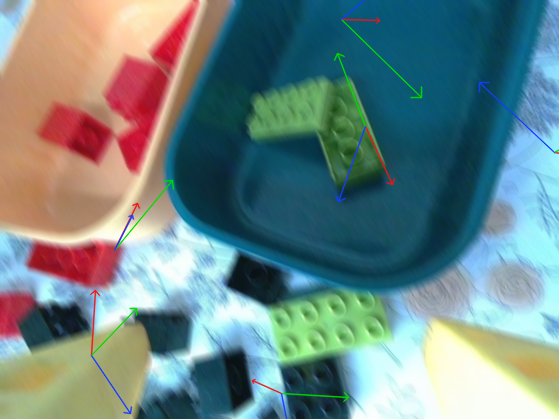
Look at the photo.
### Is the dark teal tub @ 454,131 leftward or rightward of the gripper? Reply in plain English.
To grasp the dark teal tub @ 454,131, the jaws have to slide right.

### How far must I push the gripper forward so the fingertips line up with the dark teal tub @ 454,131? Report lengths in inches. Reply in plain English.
Measured along the approach axis, the fingertips are short of the dark teal tub @ 454,131 by 5.7 in.

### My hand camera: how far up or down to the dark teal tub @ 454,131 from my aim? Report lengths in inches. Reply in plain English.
In the wrist camera image, the vertical offset of the dark teal tub @ 454,131 from the gripper's pointing line is 1.0 in up.

